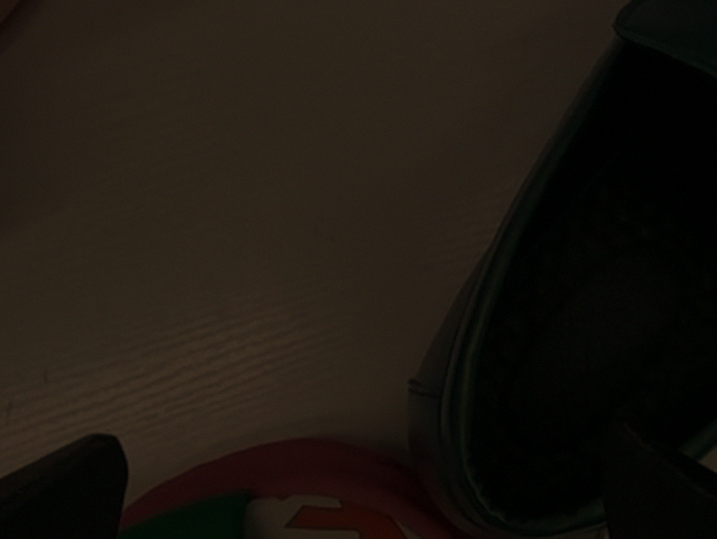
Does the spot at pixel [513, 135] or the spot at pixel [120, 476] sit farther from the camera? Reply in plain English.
Probably the spot at pixel [513, 135].
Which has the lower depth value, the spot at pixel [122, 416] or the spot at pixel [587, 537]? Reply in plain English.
The spot at pixel [587, 537] is closest.
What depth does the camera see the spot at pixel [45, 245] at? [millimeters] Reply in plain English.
It's 305 mm away.
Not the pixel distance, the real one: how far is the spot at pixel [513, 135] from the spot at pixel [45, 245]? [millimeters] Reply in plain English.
Best guess: 171 mm.
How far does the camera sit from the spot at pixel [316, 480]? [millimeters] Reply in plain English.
The camera is 252 mm from the spot at pixel [316, 480].
